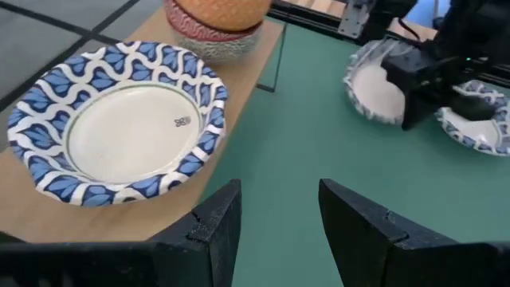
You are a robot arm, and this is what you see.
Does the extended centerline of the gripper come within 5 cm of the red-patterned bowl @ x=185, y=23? No.
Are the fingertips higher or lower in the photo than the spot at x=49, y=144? Lower.
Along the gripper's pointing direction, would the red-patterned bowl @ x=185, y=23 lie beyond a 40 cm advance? No.
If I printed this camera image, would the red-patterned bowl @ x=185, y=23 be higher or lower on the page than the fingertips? Higher.
